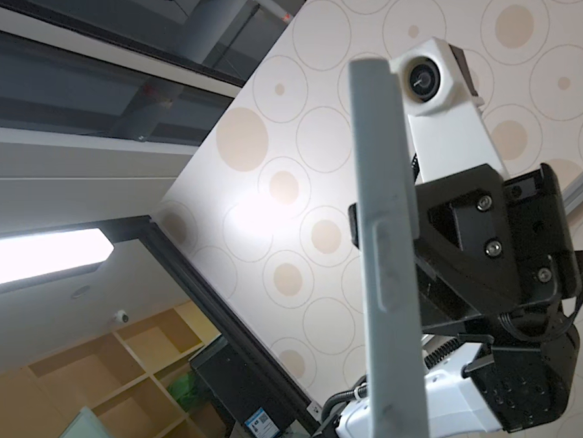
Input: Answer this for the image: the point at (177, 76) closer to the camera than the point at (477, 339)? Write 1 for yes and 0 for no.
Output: 0
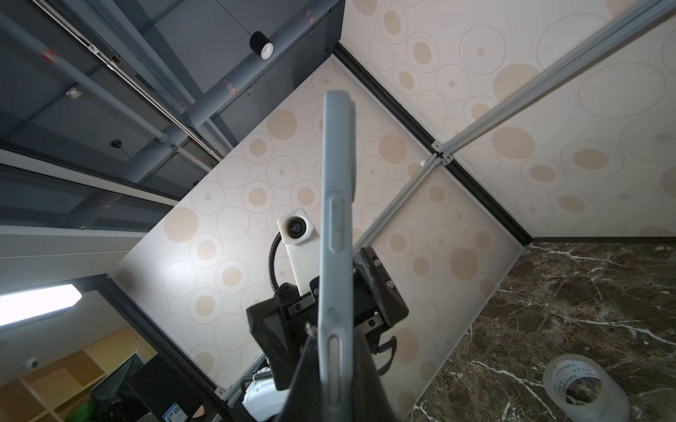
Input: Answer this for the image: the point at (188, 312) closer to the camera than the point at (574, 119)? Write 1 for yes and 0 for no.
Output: 0
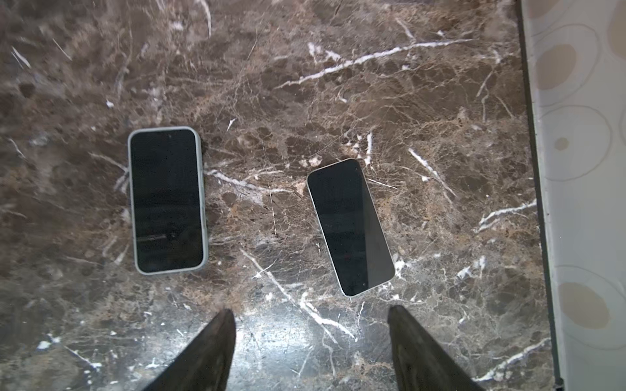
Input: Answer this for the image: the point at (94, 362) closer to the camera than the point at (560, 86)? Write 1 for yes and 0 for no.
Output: 1
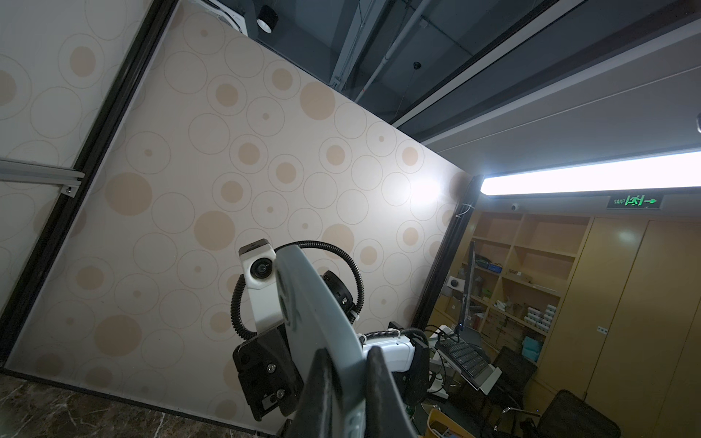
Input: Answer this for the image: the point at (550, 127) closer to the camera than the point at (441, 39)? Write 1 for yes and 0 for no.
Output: 1
